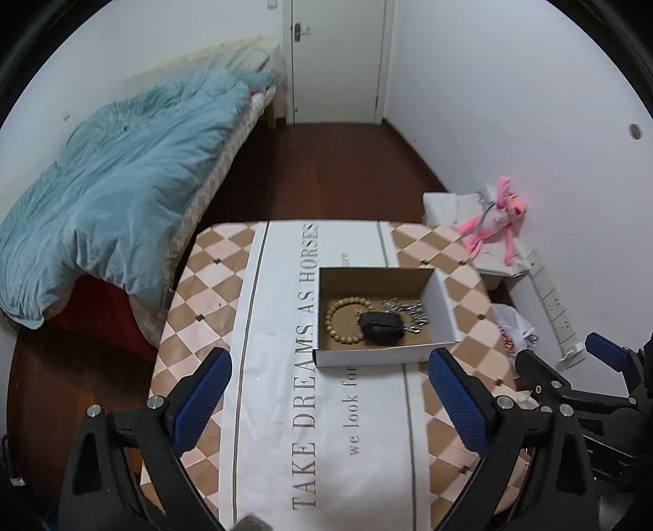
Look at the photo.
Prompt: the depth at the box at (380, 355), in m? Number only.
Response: 0.290

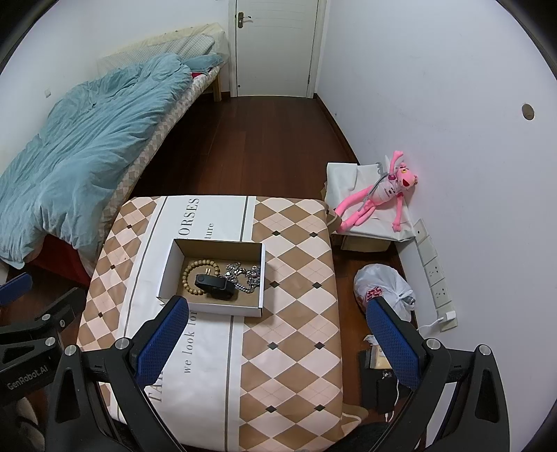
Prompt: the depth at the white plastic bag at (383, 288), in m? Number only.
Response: 0.709

